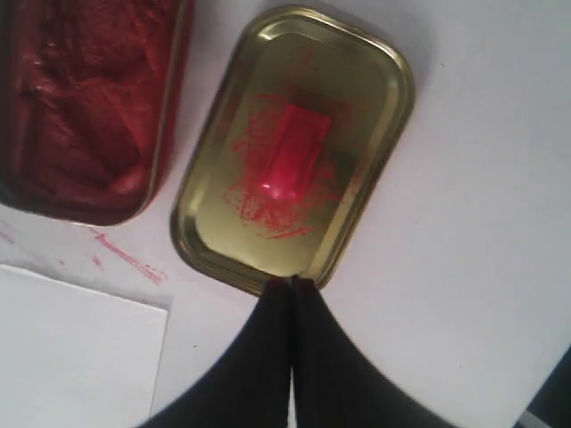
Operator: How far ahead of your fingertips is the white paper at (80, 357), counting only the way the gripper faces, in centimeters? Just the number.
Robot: 9.3
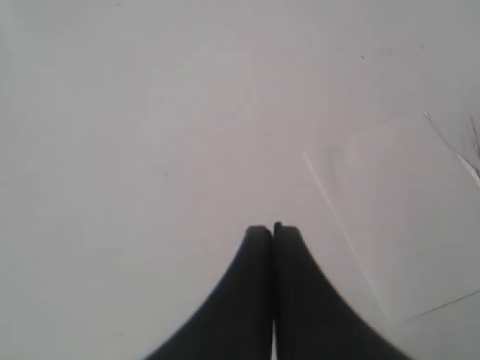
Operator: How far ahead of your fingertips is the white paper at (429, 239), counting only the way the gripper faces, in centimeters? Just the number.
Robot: 16.3
